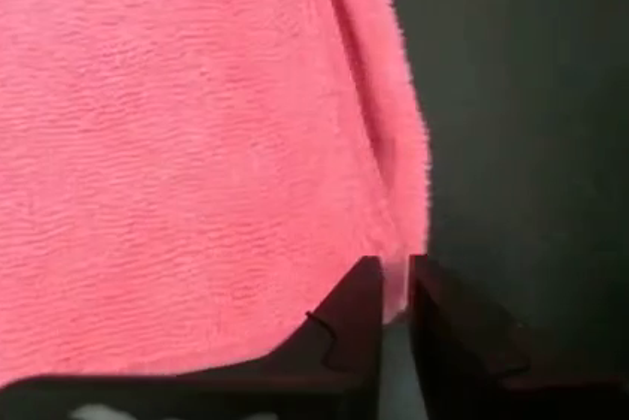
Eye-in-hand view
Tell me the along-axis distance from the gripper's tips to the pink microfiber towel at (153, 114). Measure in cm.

2.9cm

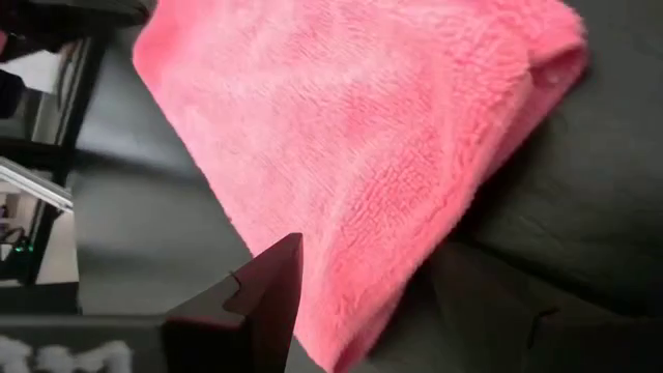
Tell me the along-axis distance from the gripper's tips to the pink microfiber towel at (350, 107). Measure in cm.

3.6cm

